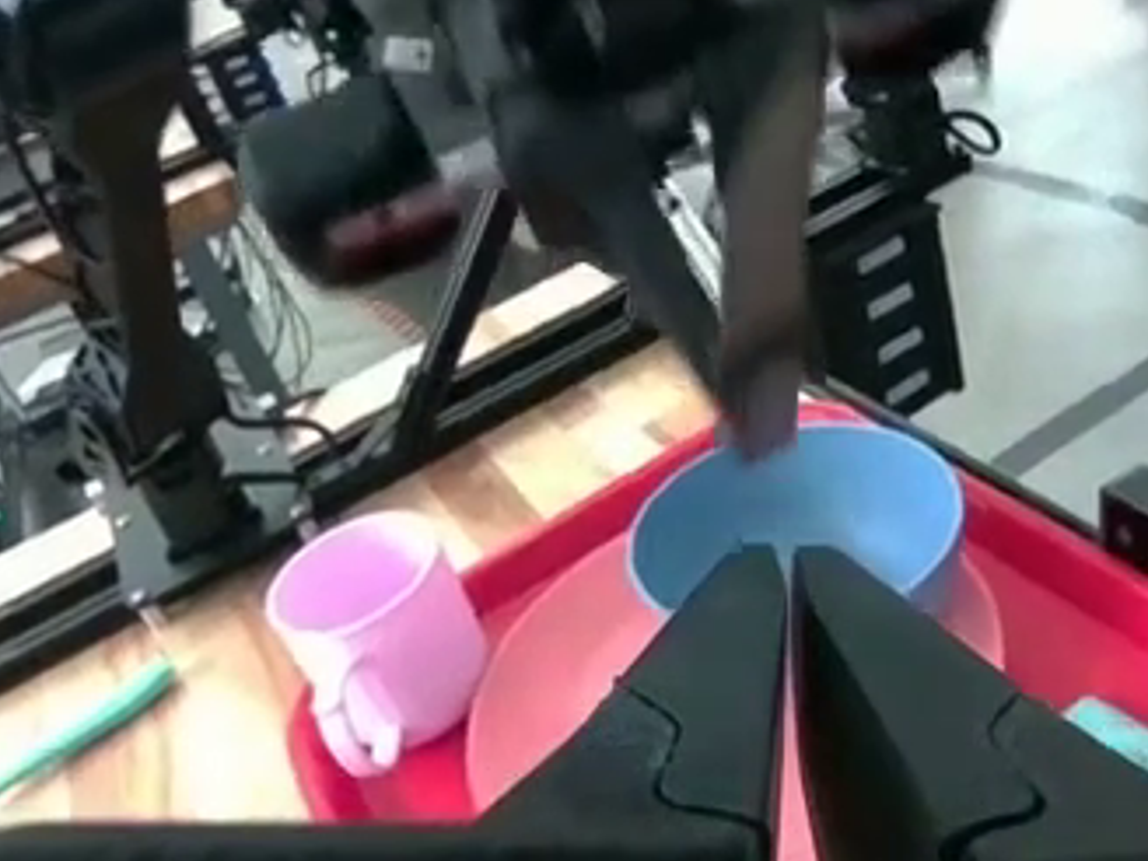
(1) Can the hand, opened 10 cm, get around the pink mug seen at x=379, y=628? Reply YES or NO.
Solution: YES
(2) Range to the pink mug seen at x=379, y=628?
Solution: 51.1 cm
